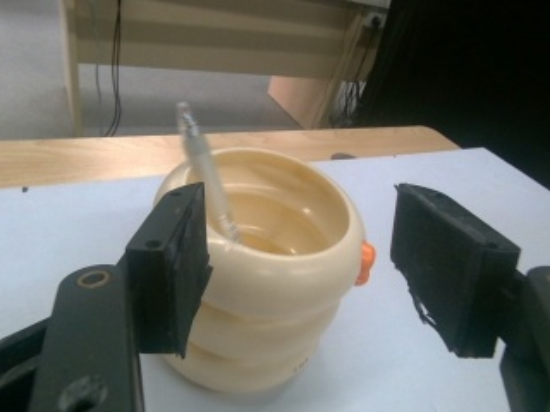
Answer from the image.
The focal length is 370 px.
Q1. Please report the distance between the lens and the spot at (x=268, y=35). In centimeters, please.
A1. 149.1 cm.

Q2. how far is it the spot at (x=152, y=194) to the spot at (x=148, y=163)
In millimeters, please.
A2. 73 mm.

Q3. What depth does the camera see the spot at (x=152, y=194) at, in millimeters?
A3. 306 mm.

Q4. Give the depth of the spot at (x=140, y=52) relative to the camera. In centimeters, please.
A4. 132.7 cm.

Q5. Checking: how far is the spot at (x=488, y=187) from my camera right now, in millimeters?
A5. 470 mm.

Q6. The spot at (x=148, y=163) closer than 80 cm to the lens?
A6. Yes.

